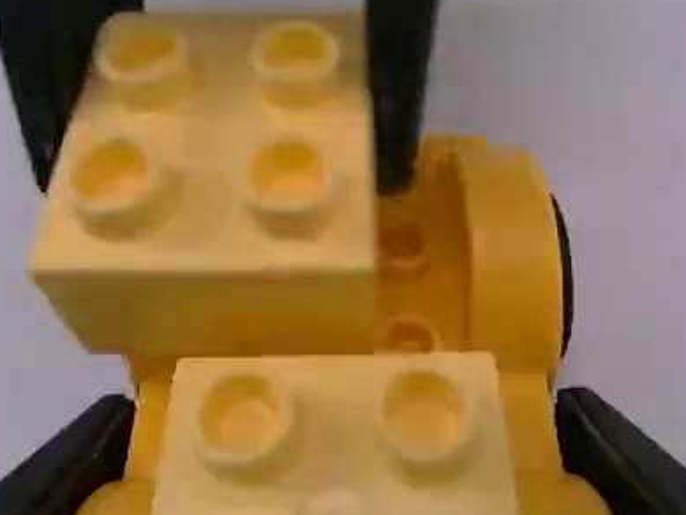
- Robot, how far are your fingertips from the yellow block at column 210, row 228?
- approx. 44mm
